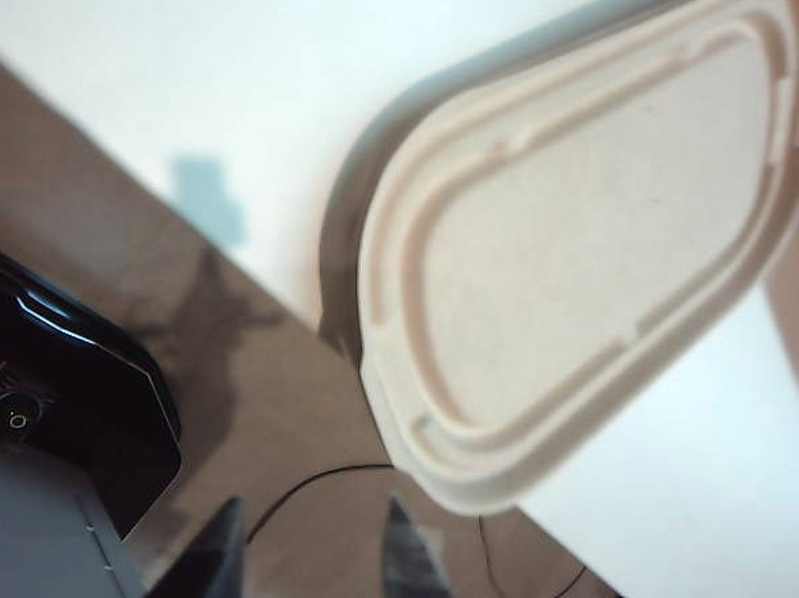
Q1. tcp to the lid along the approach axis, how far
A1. 10.5 cm

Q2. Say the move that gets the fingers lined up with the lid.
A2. 7.0 cm right; 0.8 cm up

